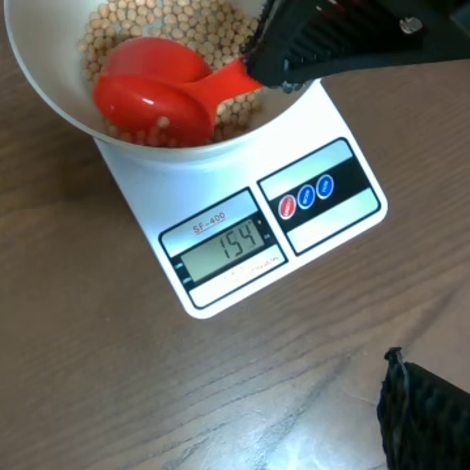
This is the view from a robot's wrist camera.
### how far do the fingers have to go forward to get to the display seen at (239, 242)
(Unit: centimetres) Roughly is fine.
17 cm forward.

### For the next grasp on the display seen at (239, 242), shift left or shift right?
Right, I think.

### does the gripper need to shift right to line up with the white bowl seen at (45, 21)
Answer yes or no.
no

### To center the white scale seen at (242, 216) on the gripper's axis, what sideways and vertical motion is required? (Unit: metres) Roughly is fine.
It's 0.04 m right and 0.04 m down.

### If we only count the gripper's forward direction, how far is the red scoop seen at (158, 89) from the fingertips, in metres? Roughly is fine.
0.14 m along the approach axis.

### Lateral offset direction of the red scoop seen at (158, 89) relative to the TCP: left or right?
Left, no doubt.

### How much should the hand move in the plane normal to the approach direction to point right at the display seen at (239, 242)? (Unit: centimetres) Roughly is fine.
In the gripper's own frame, pointing the fingers straight at the display seen at (239, 242) calls for a shift of 3 cm right and 5 cm down.

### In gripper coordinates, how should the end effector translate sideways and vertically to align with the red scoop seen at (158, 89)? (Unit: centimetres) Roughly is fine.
It's 1 cm left and 5 cm up in the gripper's frame.

